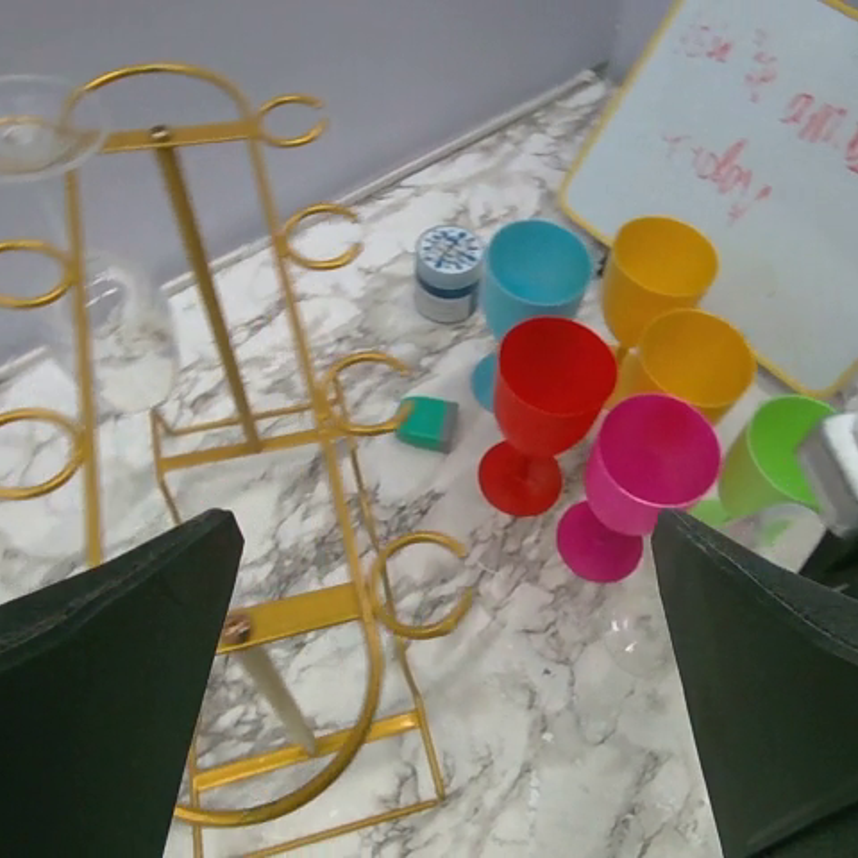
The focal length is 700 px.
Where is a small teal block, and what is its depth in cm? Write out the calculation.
Position in the image: (429, 424)
Endpoints: (421, 448), (433, 399)
Apparent span = √((433 - 421)² + (448 - 399)²) = 50 px
Real span ≈ 4.5 cm
Depth = focal length × real span / apparent span = 700 × 4.5 / 50 = 63.0 cm
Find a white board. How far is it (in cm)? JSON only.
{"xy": [839, 161], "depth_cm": 62.0}
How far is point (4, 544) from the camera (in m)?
0.548
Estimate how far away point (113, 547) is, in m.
0.555
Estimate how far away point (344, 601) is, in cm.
22.2
